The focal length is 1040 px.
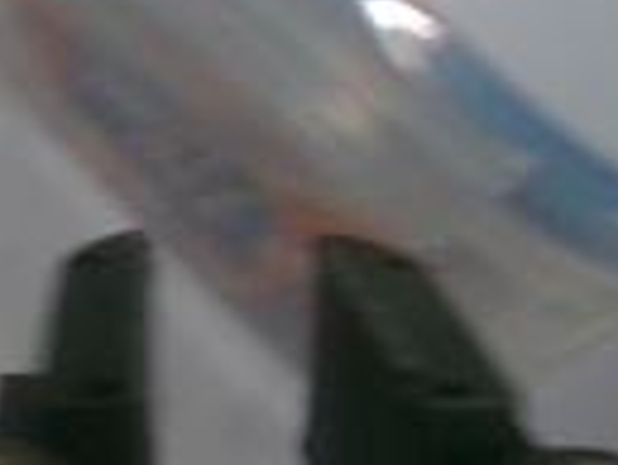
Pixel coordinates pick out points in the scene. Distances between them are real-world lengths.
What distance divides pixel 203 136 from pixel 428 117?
37mm

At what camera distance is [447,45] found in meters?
0.096

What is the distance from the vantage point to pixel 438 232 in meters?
0.093

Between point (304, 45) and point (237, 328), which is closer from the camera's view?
point (304, 45)

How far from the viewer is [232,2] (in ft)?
0.347

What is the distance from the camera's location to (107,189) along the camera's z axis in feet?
0.522

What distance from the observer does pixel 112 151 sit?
15.0cm

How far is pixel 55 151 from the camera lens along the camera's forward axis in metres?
0.163

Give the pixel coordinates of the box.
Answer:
[486, 40]

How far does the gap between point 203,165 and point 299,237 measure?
18mm

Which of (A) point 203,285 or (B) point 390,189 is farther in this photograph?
(A) point 203,285

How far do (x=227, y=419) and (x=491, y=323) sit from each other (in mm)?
56

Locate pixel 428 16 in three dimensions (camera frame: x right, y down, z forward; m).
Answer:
(0.010, -0.019, 0.097)

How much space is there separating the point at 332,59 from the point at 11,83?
80mm

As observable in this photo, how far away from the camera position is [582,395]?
6.57 inches

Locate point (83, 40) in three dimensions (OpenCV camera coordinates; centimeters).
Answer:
(-3.0, -2.5, 13.5)

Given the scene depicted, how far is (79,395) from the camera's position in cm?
8.1
